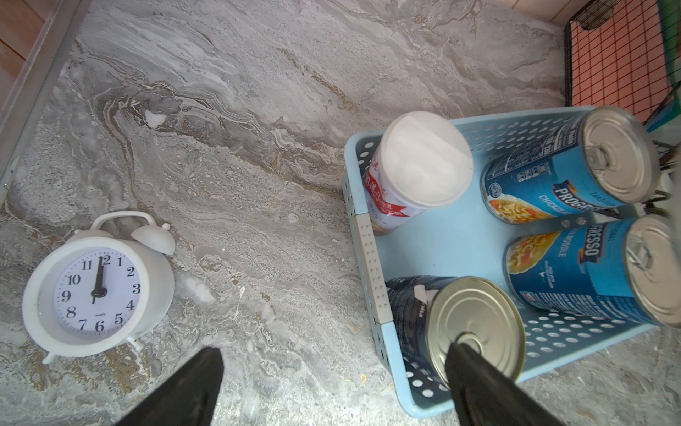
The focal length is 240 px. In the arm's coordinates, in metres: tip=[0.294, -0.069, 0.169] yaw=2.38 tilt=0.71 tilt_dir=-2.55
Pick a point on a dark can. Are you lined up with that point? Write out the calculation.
Dark can: at (445, 309)
Spot straight below the gripper: (308, 303)
Offset right in the picture ~ 0.083 m
Offset up in the picture ~ 0.006 m, after correcting for the viewing angle (in raw pixels, the point is below the landing spot)
Picture right, in the arm's axes = (cos(yaw), sin(yaw)) = (cos(2.38), sin(2.38)) = (-0.724, 0.690)
Picture up, in the arm's axes = (-sin(yaw), cos(yaw)) = (-0.690, -0.724)
Move = offset right * picture right + offset up * picture up = 0.083 * (-0.724, 0.690) + 0.006 * (-0.690, -0.724) = (-0.064, 0.053) m
Goal = tip + move = (0.294, -0.069) + (-0.064, 0.053) = (0.230, -0.016) m
Length of the move = sqrt((-0.064)**2 + 0.053**2) = 0.083 m
Lined up (within 0.02 m)? 0.083 >= 0.02, so no
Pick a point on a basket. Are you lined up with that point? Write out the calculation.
Basket: at (452, 241)
Spot straight below the gripper: (308, 303)
Offset right in the picture ~ 0.169 m
Offset up in the picture ~ 0.062 m
Picture right, in the arm's axes = (cos(yaw), sin(yaw)) = (cos(2.38), sin(2.38)) = (-0.724, 0.690)
Picture up, in the arm's axes = (-sin(yaw), cos(yaw)) = (-0.690, -0.724)
Move = offset right * picture right + offset up * picture up = 0.169 * (-0.724, 0.690) + 0.062 * (-0.690, -0.724) = (-0.165, 0.072) m
Goal = tip + move = (0.294, -0.069) + (-0.165, 0.072) = (0.129, 0.003) m
Length of the move = sqrt((-0.165)**2 + 0.072**2) = 0.180 m
Lined up (within 0.02 m)? 0.180 >= 0.02, so no
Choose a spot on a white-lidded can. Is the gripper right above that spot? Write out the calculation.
White-lidded can: at (419, 170)
Spot straight below the gripper: (308, 303)
Offset right in the picture ~ 0.063 m
Offset up in the picture ~ 0.089 m
Picture right, in the arm's axes = (cos(yaw), sin(yaw)) = (cos(2.38), sin(2.38)) = (-0.724, 0.690)
Picture up, in the arm's axes = (-sin(yaw), cos(yaw)) = (-0.690, -0.724)
Move = offset right * picture right + offset up * picture up = 0.063 * (-0.724, 0.690) + 0.089 * (-0.690, -0.724) = (-0.107, -0.021) m
Goal = tip + move = (0.294, -0.069) + (-0.107, -0.021) = (0.187, -0.090) m
Length of the move = sqrt((-0.107)**2 + (-0.021)**2) = 0.109 m
Lined up (within 0.02 m)? 0.109 >= 0.02, so no
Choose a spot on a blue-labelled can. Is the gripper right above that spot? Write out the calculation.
Blue-labelled can: at (590, 167)
Spot straight below the gripper: (308, 303)
Offset right in the picture ~ 0.222 m
Offset up in the picture ~ 0.106 m
Picture right, in the arm's axes = (cos(yaw), sin(yaw)) = (cos(2.38), sin(2.38)) = (-0.724, 0.690)
Picture up, in the arm's axes = (-sin(yaw), cos(yaw)) = (-0.690, -0.724)
Move = offset right * picture right + offset up * picture up = 0.222 * (-0.724, 0.690) + 0.106 * (-0.690, -0.724) = (-0.234, 0.076) m
Goal = tip + move = (0.294, -0.069) + (-0.234, 0.076) = (0.060, 0.007) m
Length of the move = sqrt((-0.234)**2 + 0.076**2) = 0.246 m
Lined up (within 0.02 m)? 0.246 >= 0.02, so no
